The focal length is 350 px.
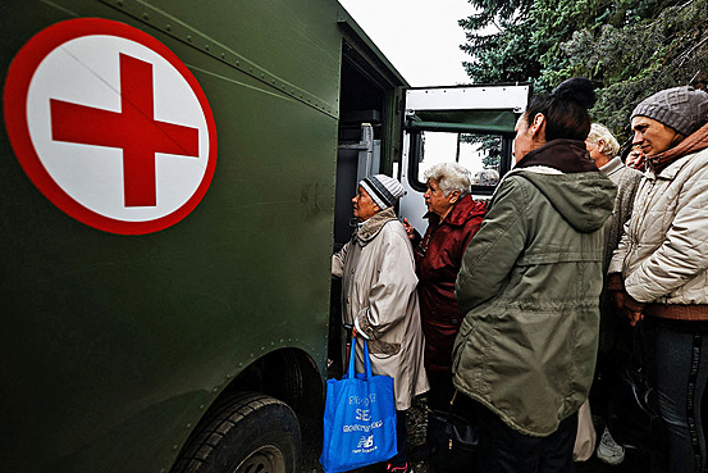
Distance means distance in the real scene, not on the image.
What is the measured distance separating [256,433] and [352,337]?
79cm

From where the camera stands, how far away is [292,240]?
5.38 ft

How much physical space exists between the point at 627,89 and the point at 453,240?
3.49 meters

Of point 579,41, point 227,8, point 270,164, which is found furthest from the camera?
point 579,41

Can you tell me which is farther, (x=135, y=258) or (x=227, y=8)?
(x=227, y=8)

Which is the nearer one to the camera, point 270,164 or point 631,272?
point 270,164

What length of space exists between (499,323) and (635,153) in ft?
6.94

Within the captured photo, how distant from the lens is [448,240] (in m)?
2.10

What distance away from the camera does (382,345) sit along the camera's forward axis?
2123 millimetres

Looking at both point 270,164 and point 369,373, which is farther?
point 369,373

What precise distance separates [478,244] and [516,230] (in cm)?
17

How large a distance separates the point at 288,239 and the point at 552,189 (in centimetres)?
114

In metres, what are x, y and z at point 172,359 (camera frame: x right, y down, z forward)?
(-0.56, 0.38, 1.11)

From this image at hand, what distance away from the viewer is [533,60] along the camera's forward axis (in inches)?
326

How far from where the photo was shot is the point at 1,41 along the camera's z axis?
703 mm

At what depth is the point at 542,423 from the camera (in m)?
1.45

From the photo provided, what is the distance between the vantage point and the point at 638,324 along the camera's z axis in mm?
2050

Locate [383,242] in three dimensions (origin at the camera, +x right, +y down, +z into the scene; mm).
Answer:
(186, 39, 2150)

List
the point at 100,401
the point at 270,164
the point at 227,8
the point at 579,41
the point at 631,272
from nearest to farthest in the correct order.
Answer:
1. the point at 100,401
2. the point at 227,8
3. the point at 270,164
4. the point at 631,272
5. the point at 579,41

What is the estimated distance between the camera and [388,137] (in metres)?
3.37

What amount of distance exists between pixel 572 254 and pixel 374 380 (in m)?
1.23

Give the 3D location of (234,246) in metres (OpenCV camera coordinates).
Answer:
(-0.44, 0.04, 1.30)

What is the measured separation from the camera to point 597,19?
5357 mm
